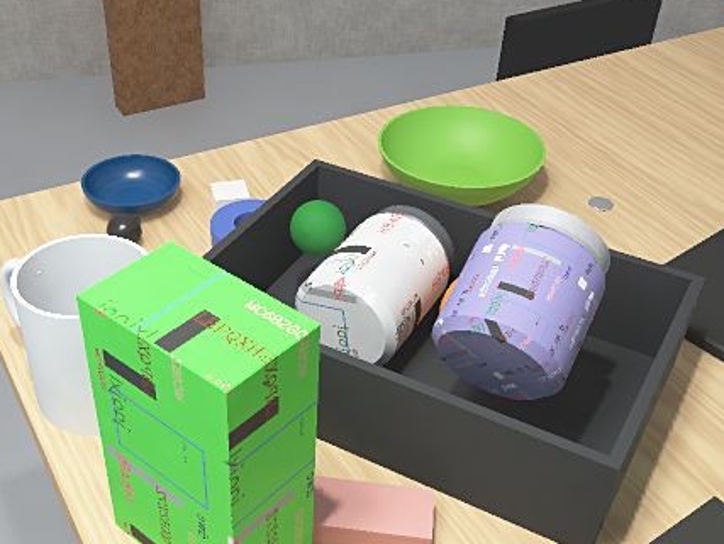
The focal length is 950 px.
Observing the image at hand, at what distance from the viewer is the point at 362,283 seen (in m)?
0.624

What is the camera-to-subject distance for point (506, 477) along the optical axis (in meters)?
0.555

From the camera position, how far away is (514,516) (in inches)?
22.38

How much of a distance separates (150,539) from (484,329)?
22.4 centimetres

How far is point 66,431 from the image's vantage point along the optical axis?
23.96 inches

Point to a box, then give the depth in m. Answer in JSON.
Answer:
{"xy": [206, 421], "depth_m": 0.423}

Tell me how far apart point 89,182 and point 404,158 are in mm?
285

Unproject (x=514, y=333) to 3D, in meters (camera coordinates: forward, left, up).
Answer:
(0.532, -0.083, -0.034)

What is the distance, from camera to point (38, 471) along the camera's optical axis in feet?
5.606

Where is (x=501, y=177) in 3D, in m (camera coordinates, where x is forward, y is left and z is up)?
(0.888, -0.125, 0.085)

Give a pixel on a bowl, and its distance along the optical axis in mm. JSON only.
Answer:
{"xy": [462, 153], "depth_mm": 915}

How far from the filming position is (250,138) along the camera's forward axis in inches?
108.85

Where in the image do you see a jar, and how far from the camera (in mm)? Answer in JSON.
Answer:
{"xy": [524, 302], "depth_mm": 540}

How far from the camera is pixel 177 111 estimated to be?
2.878 metres

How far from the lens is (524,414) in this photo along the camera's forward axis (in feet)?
2.117

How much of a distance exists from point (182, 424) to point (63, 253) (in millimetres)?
227
